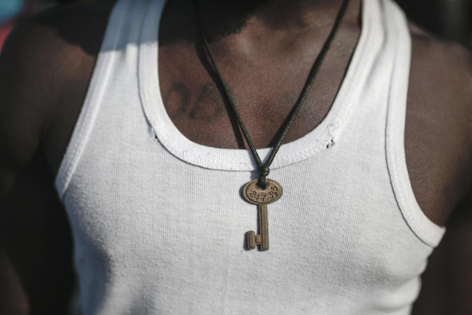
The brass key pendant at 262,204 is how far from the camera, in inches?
Around 22.4 in.
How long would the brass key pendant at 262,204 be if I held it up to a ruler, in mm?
I'd put the brass key pendant at 262,204 at 62 mm.
